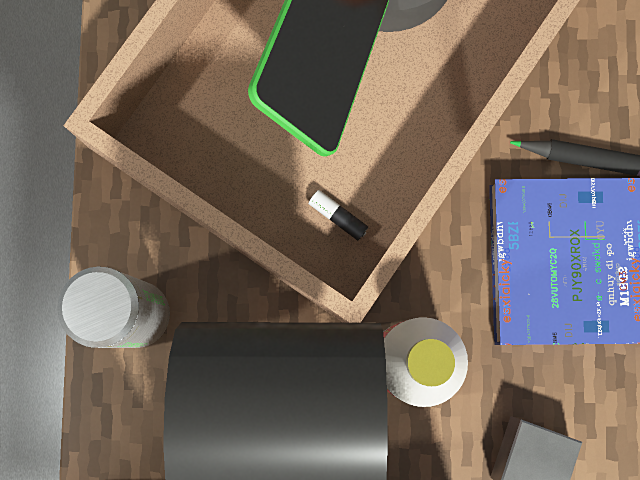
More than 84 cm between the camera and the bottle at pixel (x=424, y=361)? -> No.
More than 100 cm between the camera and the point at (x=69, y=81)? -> Yes.
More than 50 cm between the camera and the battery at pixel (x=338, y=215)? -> Yes.
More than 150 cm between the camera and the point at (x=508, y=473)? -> No.
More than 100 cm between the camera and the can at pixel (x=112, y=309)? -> No.
